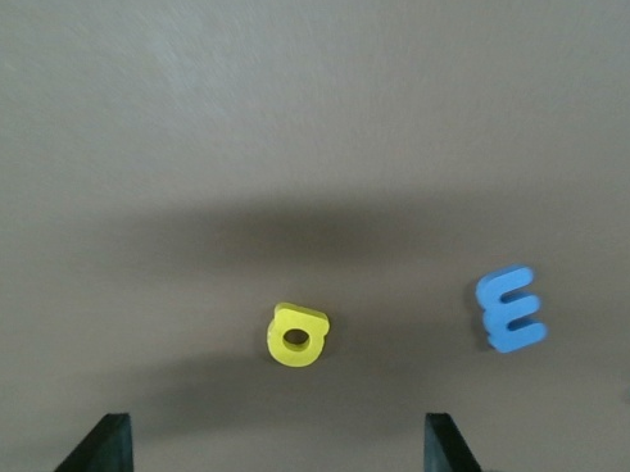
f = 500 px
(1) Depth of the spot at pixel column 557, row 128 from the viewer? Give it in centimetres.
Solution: about 21.5 cm
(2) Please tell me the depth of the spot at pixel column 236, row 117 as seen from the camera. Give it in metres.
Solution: about 0.201 m
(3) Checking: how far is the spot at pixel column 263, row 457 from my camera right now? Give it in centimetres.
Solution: about 23.0 cm
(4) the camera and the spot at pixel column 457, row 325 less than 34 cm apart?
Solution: yes
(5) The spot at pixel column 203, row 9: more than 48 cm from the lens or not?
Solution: no
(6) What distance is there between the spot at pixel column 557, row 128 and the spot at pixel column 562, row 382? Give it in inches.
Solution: about 4.7 in
